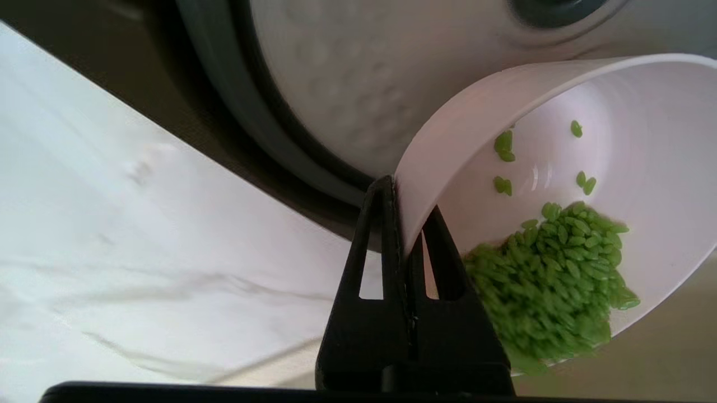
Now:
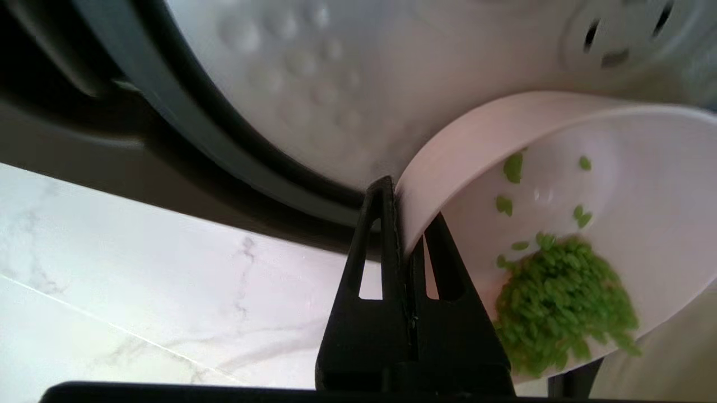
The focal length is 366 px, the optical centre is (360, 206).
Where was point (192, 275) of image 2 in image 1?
[58, 186]
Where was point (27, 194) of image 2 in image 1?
out of view
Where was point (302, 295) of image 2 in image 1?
[189, 241]
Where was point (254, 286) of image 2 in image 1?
[134, 218]
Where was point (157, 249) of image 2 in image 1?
[17, 141]
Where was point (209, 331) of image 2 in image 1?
[56, 256]
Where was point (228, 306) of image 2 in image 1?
[94, 233]
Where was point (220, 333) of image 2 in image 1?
[71, 262]
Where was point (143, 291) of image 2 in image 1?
out of view
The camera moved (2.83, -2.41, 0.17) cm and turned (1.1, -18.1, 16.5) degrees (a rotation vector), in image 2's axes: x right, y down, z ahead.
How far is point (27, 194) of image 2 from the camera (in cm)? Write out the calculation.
Match in image 1: out of view, so can't triangulate
Estimated depth ~ 35.6 cm
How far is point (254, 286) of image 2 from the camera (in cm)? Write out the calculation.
Match in image 1: (134, 218)
Lens distortion: small
With the camera's turn undone = (134, 218) rotated by (-1.1, 18.1, -16.5) degrees = (281, 264)
Disparity in x = 281 - 254 = 27 px
Pixels from centre = 281 - 360 = -79 px
Depth = (focal length * move right - pixels from centre * move ahead) / disparity = (366 * 2.83 - (-79) * 0.17) / 27 = (1035.78 - (-13.43)) / 27 = 1049.21 / 27 = 38.9 cm
